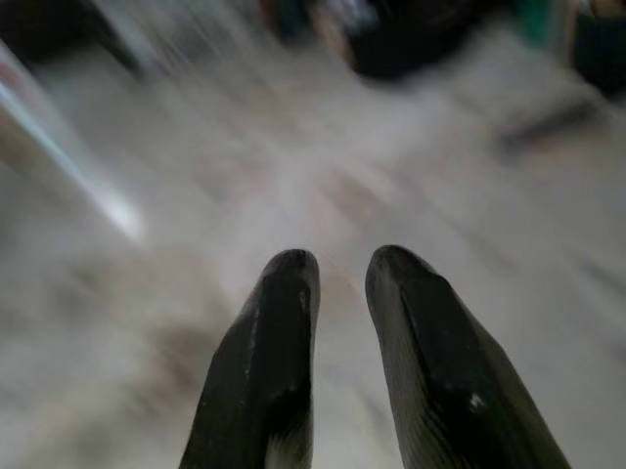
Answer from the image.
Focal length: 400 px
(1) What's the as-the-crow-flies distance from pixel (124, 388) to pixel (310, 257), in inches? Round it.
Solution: 39 in
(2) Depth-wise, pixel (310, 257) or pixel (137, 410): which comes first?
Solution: pixel (310, 257)
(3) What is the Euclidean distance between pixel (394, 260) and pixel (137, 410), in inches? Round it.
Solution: 37 in
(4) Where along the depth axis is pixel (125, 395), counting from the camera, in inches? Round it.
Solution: 35 in
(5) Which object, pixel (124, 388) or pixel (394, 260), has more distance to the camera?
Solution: pixel (124, 388)
